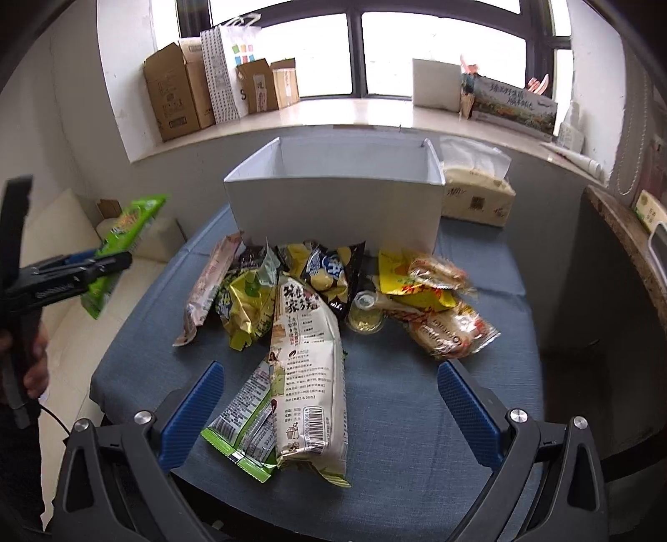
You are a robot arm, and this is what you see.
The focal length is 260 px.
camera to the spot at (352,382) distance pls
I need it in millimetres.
Depth: 237 mm.

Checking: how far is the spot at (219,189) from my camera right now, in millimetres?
It's 658 mm away.

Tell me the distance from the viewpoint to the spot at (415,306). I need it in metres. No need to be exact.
Approximately 0.25 m.

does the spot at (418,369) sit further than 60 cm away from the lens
no

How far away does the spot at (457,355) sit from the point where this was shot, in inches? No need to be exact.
The spot at (457,355) sits about 9 in away.

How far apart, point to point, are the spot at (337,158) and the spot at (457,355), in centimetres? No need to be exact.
Roughly 40 cm.

